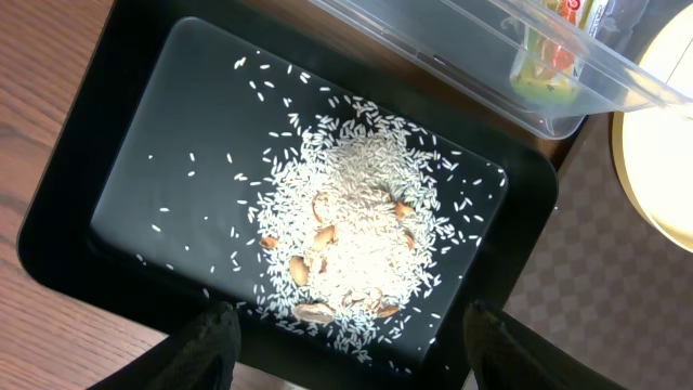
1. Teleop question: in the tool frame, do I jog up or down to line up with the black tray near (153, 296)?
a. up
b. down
b.
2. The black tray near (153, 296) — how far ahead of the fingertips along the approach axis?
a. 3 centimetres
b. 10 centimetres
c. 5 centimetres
b.
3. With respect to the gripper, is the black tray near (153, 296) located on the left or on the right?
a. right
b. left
b.
